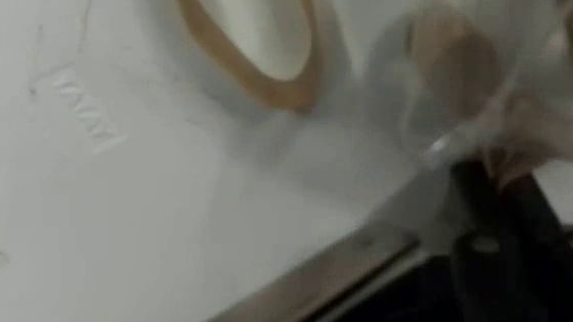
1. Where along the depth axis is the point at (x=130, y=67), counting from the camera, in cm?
The camera is 15.8 cm from the point at (x=130, y=67).
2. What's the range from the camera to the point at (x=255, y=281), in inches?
About 7.5 in from the camera.
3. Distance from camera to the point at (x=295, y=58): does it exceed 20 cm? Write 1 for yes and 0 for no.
0
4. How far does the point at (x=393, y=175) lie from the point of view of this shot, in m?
I'd say 0.173 m.
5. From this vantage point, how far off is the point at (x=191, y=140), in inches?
About 6.6 in from the camera.
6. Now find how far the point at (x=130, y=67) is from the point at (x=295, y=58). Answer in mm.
That's roughly 34 mm.
